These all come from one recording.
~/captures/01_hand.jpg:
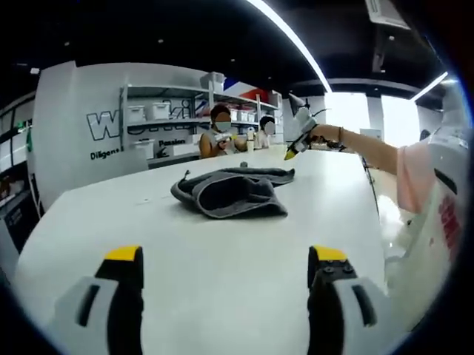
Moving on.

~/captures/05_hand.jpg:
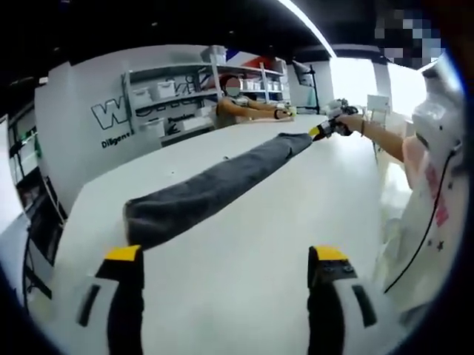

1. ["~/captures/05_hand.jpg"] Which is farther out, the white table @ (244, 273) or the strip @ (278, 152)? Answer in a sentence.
My answer is the strip.
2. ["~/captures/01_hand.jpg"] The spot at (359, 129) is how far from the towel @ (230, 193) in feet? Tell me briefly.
19.3ft or so.
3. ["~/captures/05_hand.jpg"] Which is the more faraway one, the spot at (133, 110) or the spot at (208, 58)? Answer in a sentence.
The spot at (208, 58) is deeper.
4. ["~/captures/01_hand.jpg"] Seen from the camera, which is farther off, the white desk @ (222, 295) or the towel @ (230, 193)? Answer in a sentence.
That would be the towel.
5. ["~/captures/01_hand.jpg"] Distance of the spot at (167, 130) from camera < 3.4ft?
no
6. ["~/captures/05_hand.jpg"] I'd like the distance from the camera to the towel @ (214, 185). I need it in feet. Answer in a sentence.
That's 1.2ft.
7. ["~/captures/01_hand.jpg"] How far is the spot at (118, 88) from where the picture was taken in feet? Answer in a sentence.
It's about 5.5ft away.
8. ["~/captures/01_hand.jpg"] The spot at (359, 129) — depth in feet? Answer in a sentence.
That's 12.8ft.
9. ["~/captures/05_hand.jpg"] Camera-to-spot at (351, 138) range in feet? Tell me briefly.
2.1ft, roughly.
